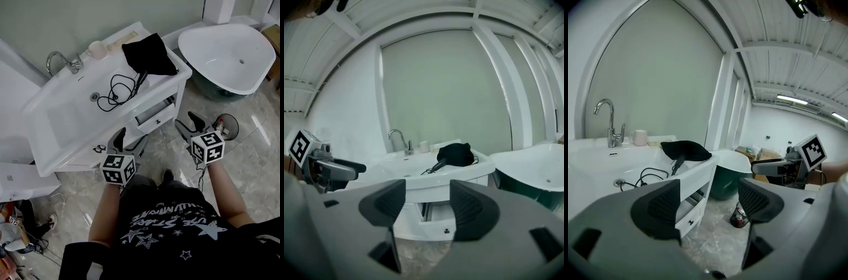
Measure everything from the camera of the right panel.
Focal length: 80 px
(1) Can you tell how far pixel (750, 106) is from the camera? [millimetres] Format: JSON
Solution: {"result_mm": 3718}
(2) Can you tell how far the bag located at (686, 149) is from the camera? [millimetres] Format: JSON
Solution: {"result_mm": 468}
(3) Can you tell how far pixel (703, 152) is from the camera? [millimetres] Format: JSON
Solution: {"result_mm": 479}
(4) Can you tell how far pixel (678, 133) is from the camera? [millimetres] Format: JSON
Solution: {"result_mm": 953}
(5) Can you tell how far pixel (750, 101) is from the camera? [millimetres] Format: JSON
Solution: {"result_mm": 3441}
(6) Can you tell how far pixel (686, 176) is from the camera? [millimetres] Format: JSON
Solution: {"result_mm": 278}
